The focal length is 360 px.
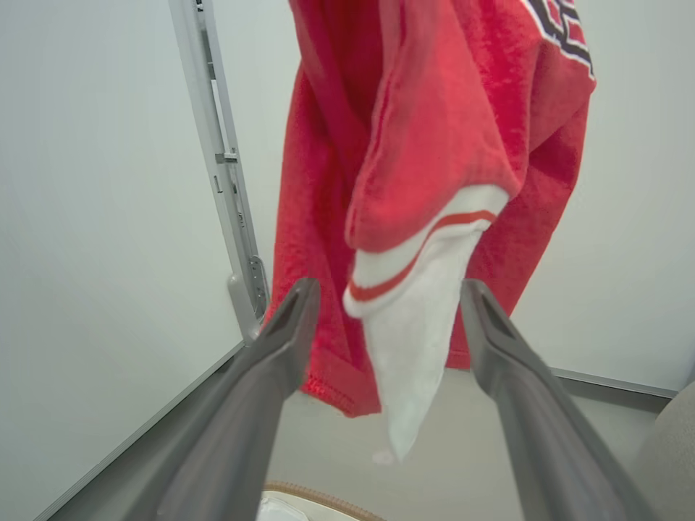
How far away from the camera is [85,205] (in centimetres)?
53.1

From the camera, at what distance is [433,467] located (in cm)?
61.4

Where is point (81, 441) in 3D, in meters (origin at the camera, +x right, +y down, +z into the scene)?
(-0.411, 0.281, 0.565)

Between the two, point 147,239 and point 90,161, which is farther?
point 147,239

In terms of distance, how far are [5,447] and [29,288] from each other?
0.214 metres

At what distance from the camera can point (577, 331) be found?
2.097 feet

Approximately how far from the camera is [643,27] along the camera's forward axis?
436mm

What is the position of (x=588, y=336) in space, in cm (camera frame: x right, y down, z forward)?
(45.8, 14.6, 63.4)

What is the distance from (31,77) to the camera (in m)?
0.450

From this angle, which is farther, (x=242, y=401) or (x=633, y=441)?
(x=633, y=441)

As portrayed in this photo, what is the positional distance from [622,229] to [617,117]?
178 millimetres

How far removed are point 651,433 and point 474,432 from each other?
12.50 inches

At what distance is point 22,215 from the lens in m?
0.467

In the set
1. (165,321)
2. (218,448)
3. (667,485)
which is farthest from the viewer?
(165,321)

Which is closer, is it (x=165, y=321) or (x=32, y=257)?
(x=32, y=257)

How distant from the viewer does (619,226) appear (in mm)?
543

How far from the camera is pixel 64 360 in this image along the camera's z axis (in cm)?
53.3

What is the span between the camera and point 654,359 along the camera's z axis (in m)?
0.595

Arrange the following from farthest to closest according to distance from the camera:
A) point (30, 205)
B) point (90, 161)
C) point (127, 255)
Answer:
point (127, 255)
point (90, 161)
point (30, 205)

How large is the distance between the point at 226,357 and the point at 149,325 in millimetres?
222

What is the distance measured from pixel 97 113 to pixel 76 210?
0.143 meters

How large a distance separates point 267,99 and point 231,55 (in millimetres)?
107

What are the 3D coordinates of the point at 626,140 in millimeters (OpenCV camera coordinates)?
(423, -182, 495)
